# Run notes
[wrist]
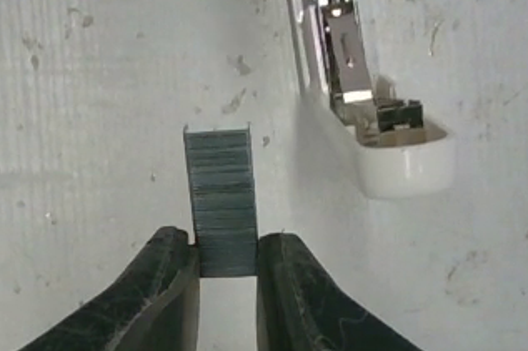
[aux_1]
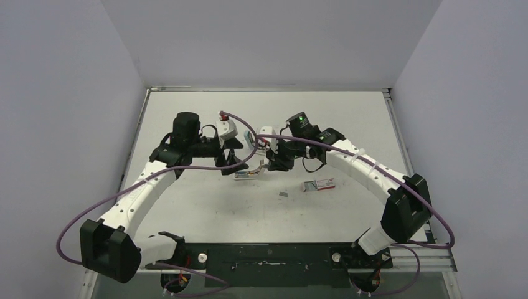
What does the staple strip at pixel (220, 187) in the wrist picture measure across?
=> ~1.2 centimeters
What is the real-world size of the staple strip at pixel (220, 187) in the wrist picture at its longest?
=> ~3.0 centimeters
